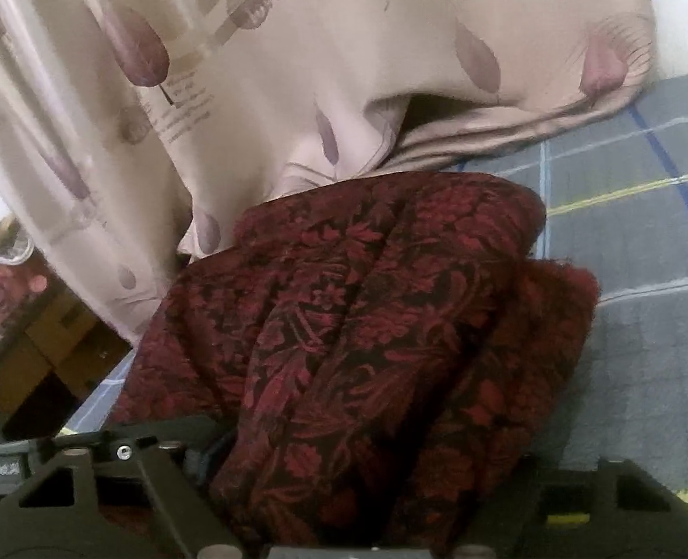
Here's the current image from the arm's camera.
How far is pixel [656, 305] from where the picture was taken (cm)?
15.7

What is the distance between the camera and pixel [335, 102] (cm)?
50.2

Give the depth of pixel [8, 346] relative to the camera. In cm, please.
92.3

Say whether pixel [166, 73] is located less than 20 centimetres from the camera that shot this. Write 1 for yes and 0 for no.
0

